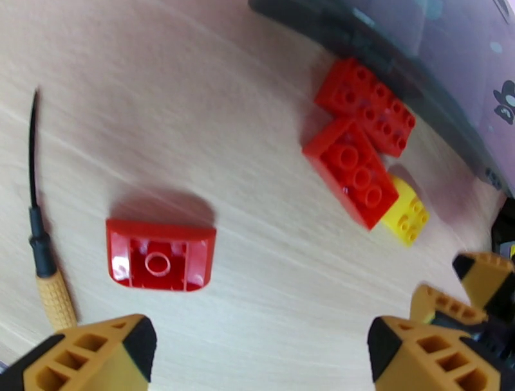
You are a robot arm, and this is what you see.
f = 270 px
Suppose the image is mirrored across its vertical midline. Is the wooden-handled screwdriver @ (48, 283) then left or right of centre?

right

Reading the scene right to left like a line of text, which comes first, the wooden-handled screwdriver @ (48, 283) or the upturned red curved brick @ (161, 255)?

the upturned red curved brick

